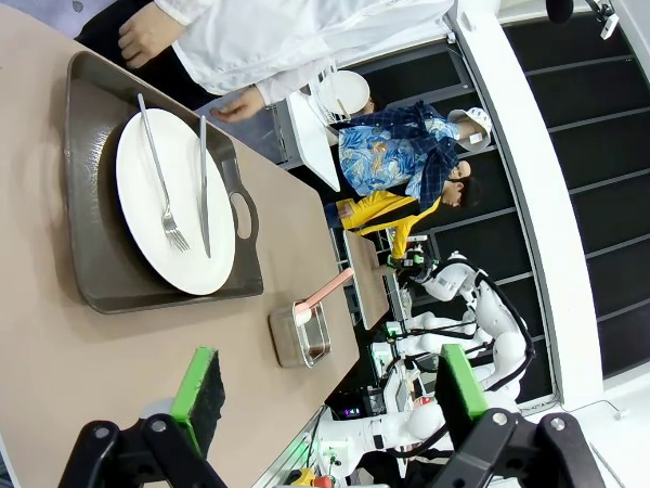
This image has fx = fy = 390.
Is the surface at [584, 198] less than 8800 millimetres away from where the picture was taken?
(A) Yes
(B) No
(A) Yes
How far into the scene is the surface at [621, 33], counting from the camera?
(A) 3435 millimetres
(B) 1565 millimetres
(A) 3435 millimetres
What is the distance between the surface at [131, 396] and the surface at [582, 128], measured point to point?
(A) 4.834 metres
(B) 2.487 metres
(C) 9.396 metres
(A) 4.834 metres
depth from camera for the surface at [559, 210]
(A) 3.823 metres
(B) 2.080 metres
(A) 3.823 metres
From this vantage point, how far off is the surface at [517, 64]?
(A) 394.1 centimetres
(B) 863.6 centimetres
(A) 394.1 centimetres
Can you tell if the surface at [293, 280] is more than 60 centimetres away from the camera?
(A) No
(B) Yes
(B) Yes
